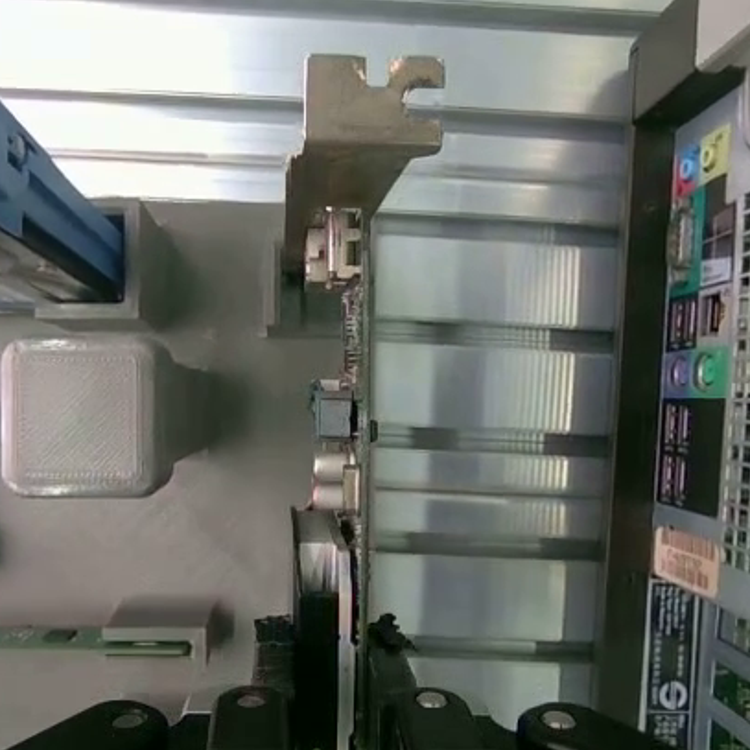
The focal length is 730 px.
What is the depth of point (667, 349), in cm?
25.3
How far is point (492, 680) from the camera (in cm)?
27.6
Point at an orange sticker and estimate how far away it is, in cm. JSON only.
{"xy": [690, 559], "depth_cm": 23.3}
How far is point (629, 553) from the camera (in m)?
0.26
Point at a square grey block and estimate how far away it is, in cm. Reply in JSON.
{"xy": [87, 415], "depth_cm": 12.7}
